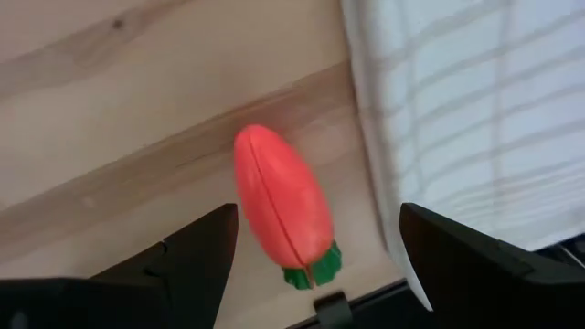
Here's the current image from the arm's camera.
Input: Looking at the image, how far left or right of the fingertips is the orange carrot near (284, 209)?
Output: left: 1.4 centimetres
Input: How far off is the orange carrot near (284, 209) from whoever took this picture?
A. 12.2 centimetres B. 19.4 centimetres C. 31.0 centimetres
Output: A. 12.2 centimetres
